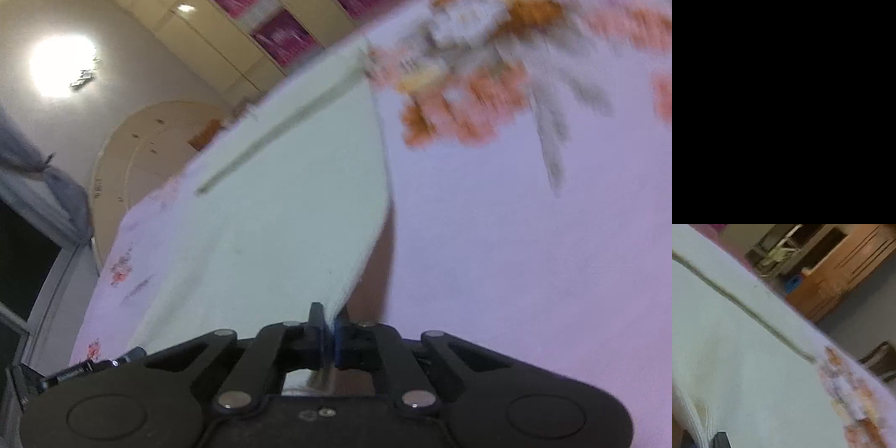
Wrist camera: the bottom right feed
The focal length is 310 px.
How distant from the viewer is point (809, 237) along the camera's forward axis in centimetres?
588.0

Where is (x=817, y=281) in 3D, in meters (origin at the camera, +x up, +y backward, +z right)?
(0.714, -3.961, 0.448)

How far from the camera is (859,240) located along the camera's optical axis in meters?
3.747

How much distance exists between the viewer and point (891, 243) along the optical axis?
327.4 cm

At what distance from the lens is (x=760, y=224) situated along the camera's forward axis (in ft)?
9.210

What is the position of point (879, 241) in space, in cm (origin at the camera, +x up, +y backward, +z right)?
(112.9, -344.9, 118.4)

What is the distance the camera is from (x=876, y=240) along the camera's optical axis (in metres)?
3.499

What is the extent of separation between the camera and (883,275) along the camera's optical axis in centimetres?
349.6

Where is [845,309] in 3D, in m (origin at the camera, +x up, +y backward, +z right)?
(0.328, -3.650, 0.756)

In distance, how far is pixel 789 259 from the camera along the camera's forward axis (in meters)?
5.495

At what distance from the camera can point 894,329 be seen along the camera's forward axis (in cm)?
303.4

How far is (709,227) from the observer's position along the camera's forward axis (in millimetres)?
2647
